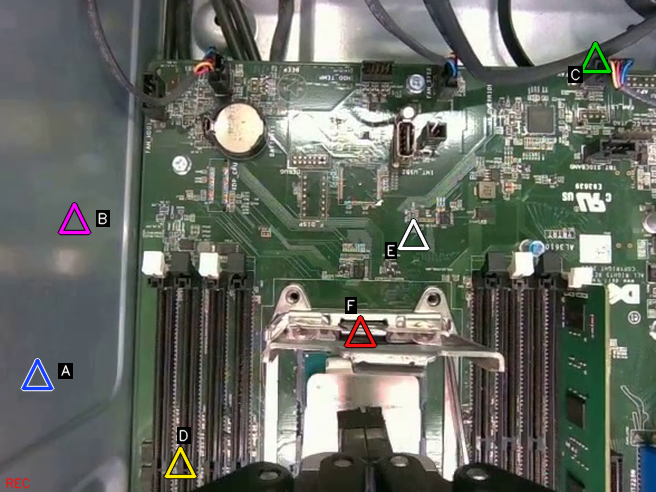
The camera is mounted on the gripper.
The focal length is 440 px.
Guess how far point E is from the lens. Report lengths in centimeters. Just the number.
17.8
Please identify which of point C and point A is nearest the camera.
point A
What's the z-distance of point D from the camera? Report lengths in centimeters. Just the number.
17.2
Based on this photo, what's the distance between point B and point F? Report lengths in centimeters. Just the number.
10.6
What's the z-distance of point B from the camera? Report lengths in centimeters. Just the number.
13.8
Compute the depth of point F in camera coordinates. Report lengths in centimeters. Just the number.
17.0
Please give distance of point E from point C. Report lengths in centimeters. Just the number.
10.0
